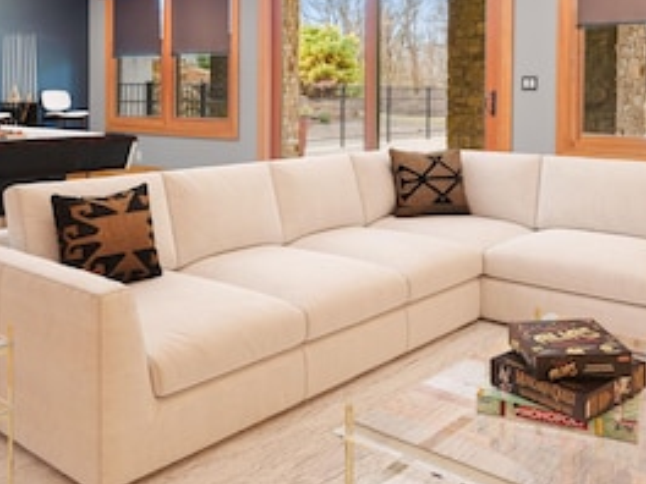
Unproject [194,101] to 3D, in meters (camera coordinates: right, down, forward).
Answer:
(-1.47, -1.61, 9.03)

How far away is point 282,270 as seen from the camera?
324cm

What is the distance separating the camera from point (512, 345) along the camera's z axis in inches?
90.7

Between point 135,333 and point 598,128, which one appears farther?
point 598,128

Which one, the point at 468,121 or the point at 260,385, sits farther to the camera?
the point at 468,121

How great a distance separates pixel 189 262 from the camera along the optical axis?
3.33m

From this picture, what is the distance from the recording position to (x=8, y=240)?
278 centimetres

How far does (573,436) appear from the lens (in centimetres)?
217

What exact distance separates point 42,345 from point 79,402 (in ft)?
0.69

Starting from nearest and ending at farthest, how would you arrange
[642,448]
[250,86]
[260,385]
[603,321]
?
1. [642,448]
2. [260,385]
3. [603,321]
4. [250,86]

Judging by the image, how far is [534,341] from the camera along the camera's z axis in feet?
7.39

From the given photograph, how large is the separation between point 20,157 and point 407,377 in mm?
2714

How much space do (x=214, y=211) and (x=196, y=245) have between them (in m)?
0.19

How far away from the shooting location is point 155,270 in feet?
9.85

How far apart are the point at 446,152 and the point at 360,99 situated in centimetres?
308

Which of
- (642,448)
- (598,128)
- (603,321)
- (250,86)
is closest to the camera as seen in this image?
(642,448)

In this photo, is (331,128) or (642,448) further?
(331,128)

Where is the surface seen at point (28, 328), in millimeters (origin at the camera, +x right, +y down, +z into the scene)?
(-877, 262, 2304)

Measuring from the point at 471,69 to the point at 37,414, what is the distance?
6666 mm

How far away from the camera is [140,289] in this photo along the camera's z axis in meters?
2.84

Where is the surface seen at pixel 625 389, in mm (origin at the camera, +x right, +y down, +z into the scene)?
(731, 363, 2237)

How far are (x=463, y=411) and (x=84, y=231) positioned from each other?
1412 millimetres

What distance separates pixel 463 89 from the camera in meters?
8.25
